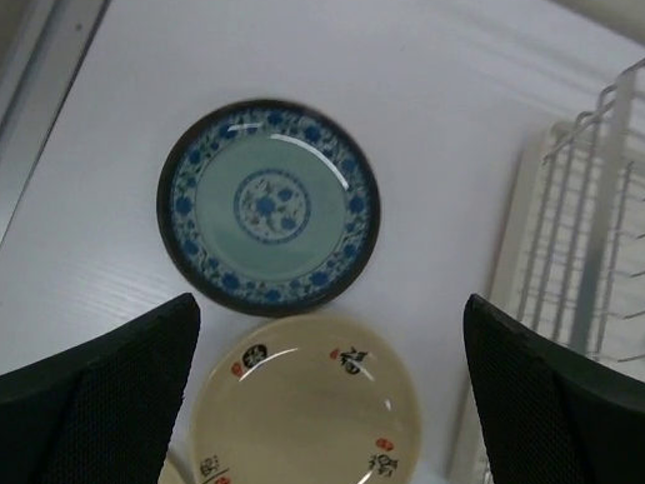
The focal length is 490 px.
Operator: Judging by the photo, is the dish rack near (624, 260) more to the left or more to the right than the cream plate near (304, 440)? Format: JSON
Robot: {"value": "right"}
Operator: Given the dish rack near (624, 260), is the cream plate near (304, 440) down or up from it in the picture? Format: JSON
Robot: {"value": "down"}
